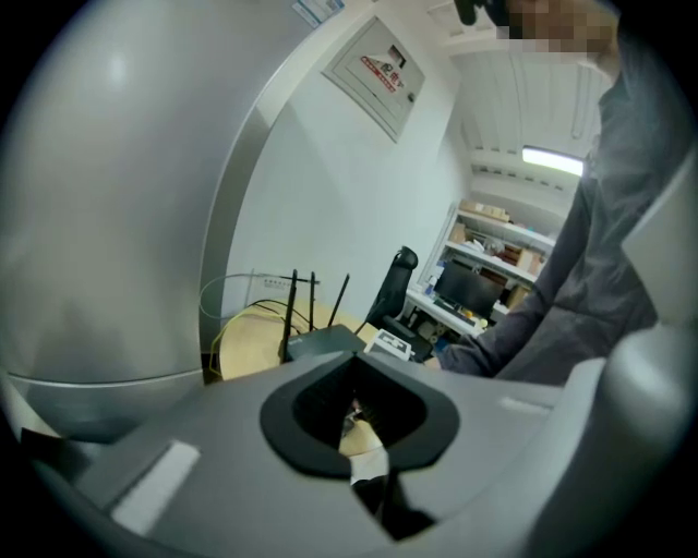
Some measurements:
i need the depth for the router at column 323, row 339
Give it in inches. 17.2
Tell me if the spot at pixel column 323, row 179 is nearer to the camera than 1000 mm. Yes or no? yes
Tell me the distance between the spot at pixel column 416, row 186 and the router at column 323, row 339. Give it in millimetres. 966
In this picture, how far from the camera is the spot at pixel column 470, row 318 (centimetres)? 139.5
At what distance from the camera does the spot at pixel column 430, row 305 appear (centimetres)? 145.3
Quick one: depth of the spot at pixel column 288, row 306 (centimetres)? 29.8
